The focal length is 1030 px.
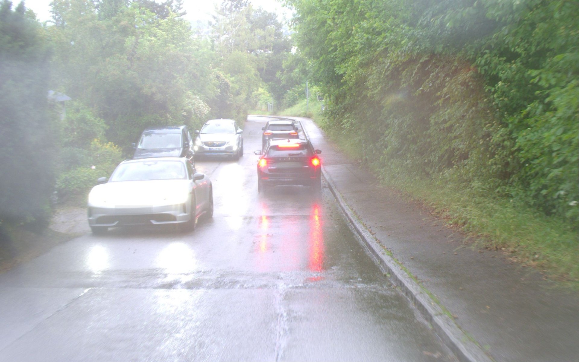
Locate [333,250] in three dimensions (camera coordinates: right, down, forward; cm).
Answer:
(72, 113, 1600)

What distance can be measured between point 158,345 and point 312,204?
16.6 m

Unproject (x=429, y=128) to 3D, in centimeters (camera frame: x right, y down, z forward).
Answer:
(328, -112, 2389)

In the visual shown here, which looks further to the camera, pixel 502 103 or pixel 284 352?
pixel 502 103

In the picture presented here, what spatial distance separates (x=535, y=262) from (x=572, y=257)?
105 cm

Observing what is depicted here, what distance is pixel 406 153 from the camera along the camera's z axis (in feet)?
85.9

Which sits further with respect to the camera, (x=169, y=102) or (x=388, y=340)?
(x=169, y=102)

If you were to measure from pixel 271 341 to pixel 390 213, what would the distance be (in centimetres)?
1229

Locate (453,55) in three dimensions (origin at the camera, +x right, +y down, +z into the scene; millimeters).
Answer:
(2803, -2049, 17475)

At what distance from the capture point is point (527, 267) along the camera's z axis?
1209 centimetres

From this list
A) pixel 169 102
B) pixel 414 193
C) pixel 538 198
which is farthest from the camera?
pixel 169 102

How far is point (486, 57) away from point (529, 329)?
346 inches

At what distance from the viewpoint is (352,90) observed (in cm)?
3200

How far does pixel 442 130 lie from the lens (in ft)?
70.8

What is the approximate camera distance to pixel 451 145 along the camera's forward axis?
2148 cm

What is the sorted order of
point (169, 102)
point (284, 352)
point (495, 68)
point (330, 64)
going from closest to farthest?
1. point (284, 352)
2. point (495, 68)
3. point (330, 64)
4. point (169, 102)

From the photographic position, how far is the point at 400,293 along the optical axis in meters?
11.4

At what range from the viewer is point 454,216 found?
19.2m

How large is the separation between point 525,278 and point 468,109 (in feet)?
27.5

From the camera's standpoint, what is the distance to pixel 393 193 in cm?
2560

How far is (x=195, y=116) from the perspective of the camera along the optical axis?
4608cm

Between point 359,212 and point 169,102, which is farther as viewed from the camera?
point 169,102

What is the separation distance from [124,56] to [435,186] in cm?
2067
